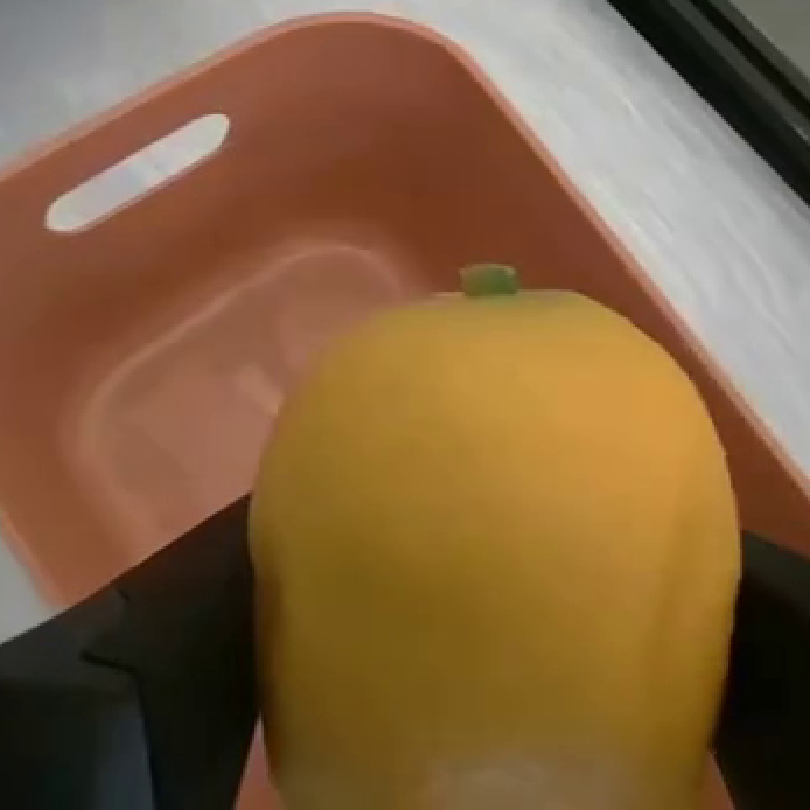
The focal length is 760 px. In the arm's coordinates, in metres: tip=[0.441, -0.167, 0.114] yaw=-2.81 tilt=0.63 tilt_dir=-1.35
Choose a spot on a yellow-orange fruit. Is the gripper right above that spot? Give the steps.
Yellow-orange fruit: at (491, 552)
Going straight down, the gripper lands at: (487, 525)
Error right in the image ~ -0.006 m
Error up in the image ~ -0.006 m
Image right, in the arm's axes = (cos(yaw), sin(yaw)) = (cos(-2.81), sin(-2.81)) = (-0.946, -0.326)
Image up, in the arm's axes = (-sin(yaw), cos(yaw)) = (0.326, -0.946)
Move = error right * image right + error up * image up = -0.006 * (-0.946, -0.326) + (-0.006) * (0.326, -0.946) = (0.004, 0.008) m
New position = tip + move = (0.441, -0.167) + (0.004, 0.008) = (0.445, -0.159) m
Length of the move = sqrt(0.004**2 + 0.008**2) = 0.009 m
Lined up (within 0.02 m)? 0.009 < 0.02, so yes
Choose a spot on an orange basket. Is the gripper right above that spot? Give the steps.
Orange basket: at (15, 320)
Going straight down, the gripper lands at: (487, 525)
Error right in the image ~ -0.100 m
Error up in the image ~ 0.053 m
Image right, in the arm's axes = (cos(yaw), sin(yaw)) = (cos(-2.81), sin(-2.81)) = (-0.946, -0.326)
Image up, in the arm's axes = (-sin(yaw), cos(yaw)) = (0.326, -0.946)
Move = error right * image right + error up * image up = -0.100 * (-0.946, -0.326) + 0.053 * (0.326, -0.946) = (0.112, -0.018) m
New position = tip + move = (0.441, -0.167) + (0.112, -0.018) = (0.553, -0.185) m
Length of the move = sqrt(0.112**2 + (-0.018)**2) = 0.113 m
Lined up (within 0.02 m)? 0.113 >= 0.02, so no
